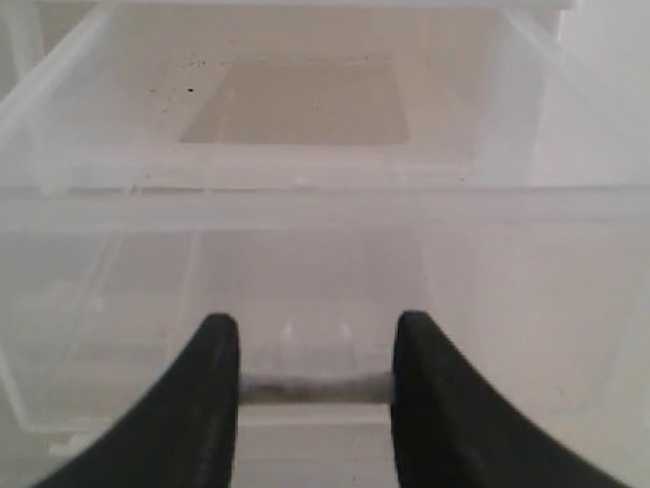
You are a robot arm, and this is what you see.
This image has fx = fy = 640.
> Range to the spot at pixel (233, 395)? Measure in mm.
89 mm
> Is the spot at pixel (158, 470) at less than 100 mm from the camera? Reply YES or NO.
YES
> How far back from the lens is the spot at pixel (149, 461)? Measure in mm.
73 mm
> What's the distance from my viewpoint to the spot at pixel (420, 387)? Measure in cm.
9.3 cm
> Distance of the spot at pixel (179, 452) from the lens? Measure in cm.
7.6 cm
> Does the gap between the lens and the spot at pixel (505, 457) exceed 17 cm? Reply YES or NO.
NO
